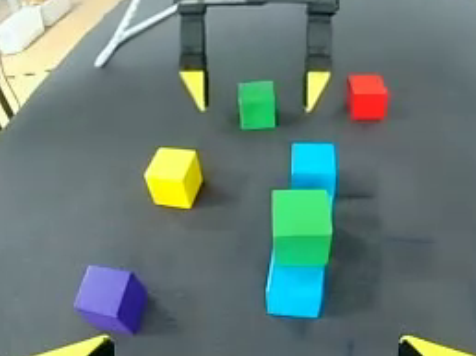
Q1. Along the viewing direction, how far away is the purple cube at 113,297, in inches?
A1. 8.0 in

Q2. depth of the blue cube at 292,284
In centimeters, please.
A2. 20.8 cm

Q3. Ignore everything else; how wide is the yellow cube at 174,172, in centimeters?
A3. 4.2 cm

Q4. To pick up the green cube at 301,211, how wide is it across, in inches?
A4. 1.1 in

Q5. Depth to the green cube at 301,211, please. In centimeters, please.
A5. 19.7 cm

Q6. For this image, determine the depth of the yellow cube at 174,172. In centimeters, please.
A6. 26.3 cm

